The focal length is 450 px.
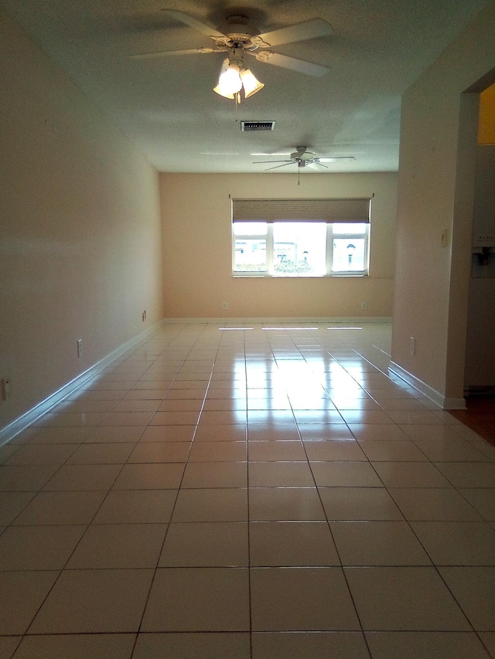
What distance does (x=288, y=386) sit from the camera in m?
3.88

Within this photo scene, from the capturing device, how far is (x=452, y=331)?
322cm

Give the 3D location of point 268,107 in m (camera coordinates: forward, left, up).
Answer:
(4.38, -0.20, 2.15)

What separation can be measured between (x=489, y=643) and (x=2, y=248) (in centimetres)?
292

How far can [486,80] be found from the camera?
9.23 ft

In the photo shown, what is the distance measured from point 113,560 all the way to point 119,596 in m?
0.19

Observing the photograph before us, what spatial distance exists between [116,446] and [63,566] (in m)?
1.07

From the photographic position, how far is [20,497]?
6.88 ft

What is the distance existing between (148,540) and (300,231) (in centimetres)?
678

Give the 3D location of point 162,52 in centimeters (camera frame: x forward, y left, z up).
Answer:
(280, 52, 171)

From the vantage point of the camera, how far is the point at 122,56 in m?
3.32

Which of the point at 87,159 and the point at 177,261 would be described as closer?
the point at 87,159

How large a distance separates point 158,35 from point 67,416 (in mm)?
2675

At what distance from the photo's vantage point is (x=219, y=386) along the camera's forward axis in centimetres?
390

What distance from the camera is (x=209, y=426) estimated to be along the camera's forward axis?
2.98 m

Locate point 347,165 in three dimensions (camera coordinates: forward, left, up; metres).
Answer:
(7.13, -1.57, 2.57)

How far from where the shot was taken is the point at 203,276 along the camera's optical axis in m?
7.90

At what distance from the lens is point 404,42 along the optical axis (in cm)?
312

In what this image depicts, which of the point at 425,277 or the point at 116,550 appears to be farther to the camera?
the point at 425,277

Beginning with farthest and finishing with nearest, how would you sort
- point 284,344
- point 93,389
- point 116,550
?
point 284,344 > point 93,389 > point 116,550

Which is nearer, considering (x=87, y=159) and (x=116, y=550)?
(x=116, y=550)

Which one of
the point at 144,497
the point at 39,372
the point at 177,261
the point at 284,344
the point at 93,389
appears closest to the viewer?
the point at 144,497

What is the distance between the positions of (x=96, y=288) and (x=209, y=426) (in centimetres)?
219
